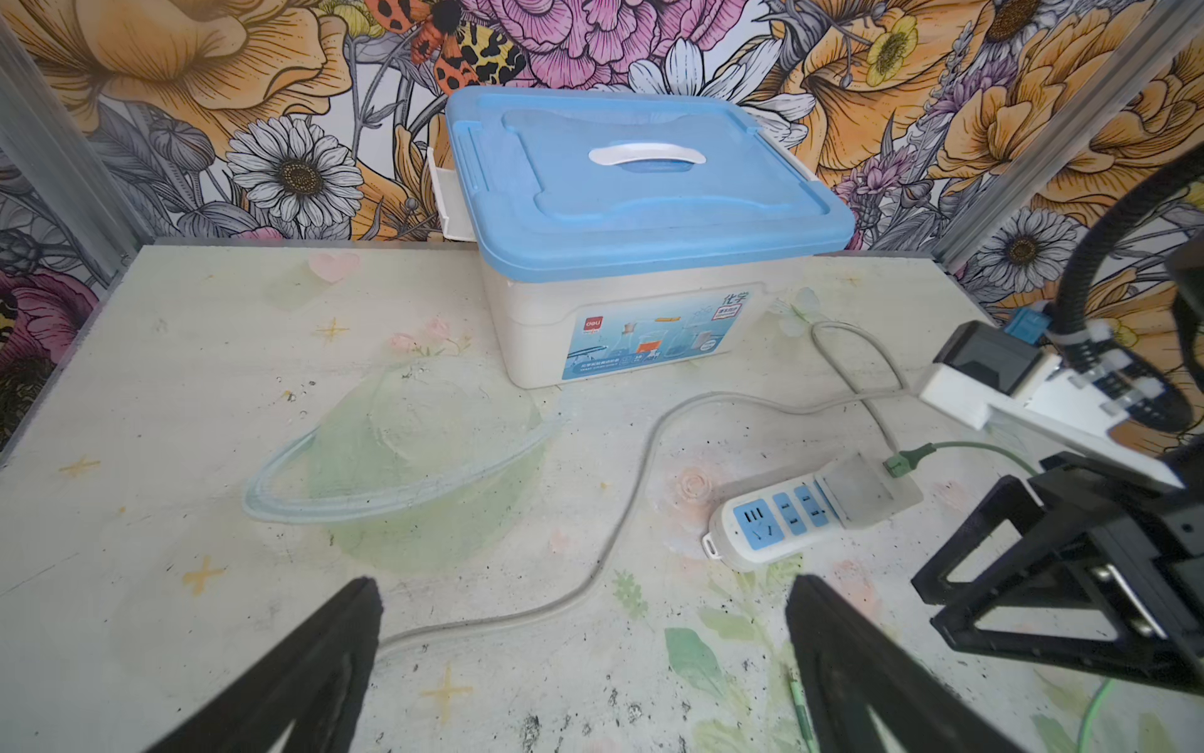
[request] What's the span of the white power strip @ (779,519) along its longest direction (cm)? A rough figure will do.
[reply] 16
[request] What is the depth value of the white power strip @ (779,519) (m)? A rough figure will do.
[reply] 0.36
